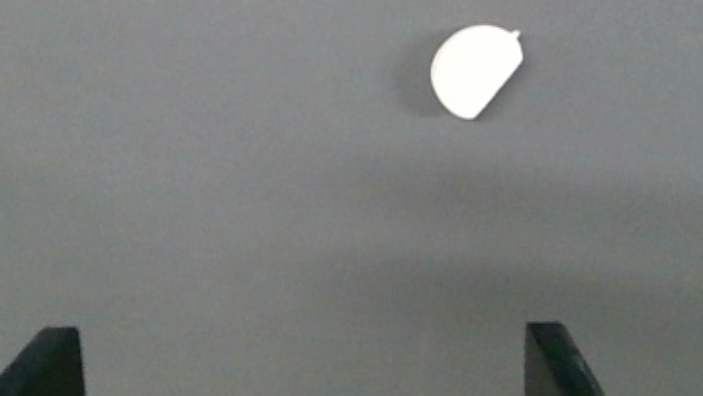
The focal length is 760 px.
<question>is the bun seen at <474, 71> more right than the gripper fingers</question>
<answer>yes</answer>
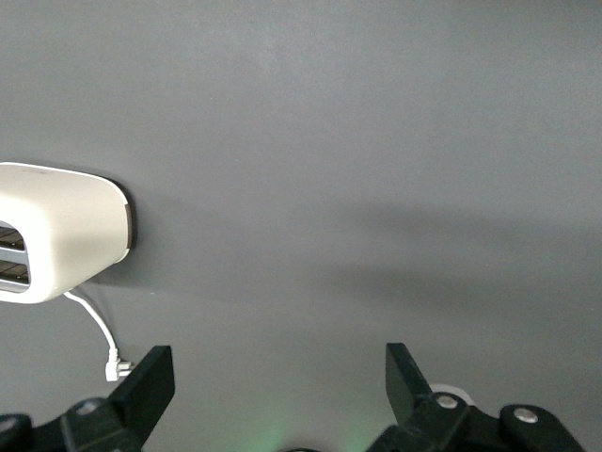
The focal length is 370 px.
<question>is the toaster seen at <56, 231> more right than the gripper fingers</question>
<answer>no</answer>
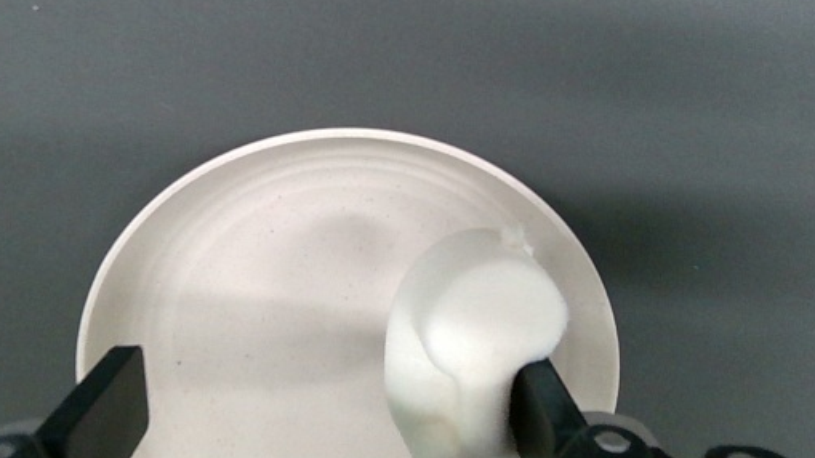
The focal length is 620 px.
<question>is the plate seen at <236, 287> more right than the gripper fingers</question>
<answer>no</answer>
